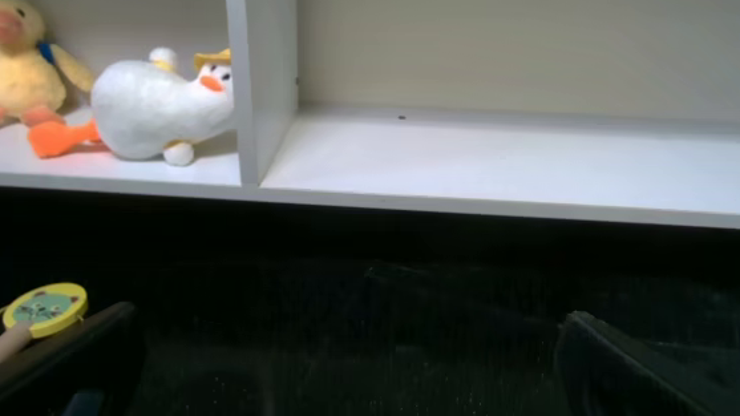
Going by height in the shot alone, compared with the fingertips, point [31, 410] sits lower.
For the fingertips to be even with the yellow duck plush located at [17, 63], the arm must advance 30.3 centimetres.
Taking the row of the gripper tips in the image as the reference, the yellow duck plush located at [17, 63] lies above it.
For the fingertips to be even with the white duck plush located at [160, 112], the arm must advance 22.1 centimetres.
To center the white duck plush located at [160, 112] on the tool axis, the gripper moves 14.1 centimetres left and 3.0 centimetres down.
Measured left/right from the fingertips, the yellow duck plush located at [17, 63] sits 29.8 centimetres left.
